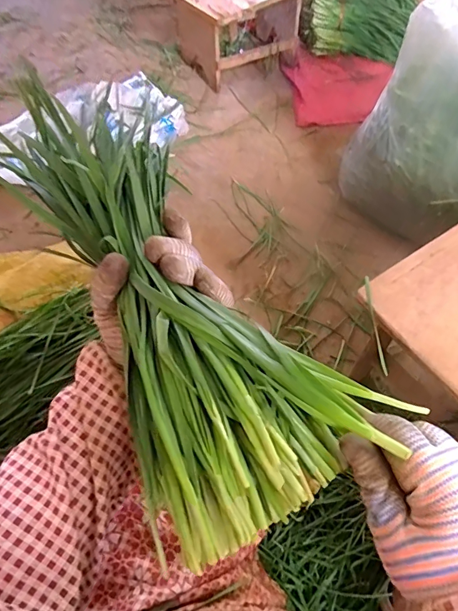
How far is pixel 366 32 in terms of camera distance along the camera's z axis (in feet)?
5.530

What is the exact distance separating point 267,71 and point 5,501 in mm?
1747

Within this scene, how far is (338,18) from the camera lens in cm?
167.4

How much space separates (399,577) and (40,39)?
2.209 meters

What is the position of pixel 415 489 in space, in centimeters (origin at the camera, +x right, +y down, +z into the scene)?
(9.7, 9.6, 20.8)

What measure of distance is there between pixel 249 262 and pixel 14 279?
0.567 metres

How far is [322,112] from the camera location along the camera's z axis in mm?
1541

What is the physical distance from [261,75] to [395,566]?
5.857ft

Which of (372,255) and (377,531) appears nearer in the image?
(377,531)

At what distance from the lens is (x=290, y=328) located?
100.1 centimetres

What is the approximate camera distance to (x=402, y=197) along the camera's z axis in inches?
41.62

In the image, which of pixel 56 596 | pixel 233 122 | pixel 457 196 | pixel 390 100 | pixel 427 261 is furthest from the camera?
pixel 233 122

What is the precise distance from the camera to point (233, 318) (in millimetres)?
275

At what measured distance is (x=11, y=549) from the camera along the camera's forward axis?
0.902 ft

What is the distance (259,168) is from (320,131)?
0.301 m

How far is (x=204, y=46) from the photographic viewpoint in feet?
5.214

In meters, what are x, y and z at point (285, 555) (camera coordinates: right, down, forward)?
(0.097, 0.429, 0.698)

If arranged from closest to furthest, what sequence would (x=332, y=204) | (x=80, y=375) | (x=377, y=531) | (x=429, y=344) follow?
1. (x=377, y=531)
2. (x=80, y=375)
3. (x=429, y=344)
4. (x=332, y=204)

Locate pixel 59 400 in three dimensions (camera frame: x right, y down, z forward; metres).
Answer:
(-0.125, 0.072, 0.328)

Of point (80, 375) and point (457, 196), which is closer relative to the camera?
point (80, 375)

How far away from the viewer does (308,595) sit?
66.3 cm
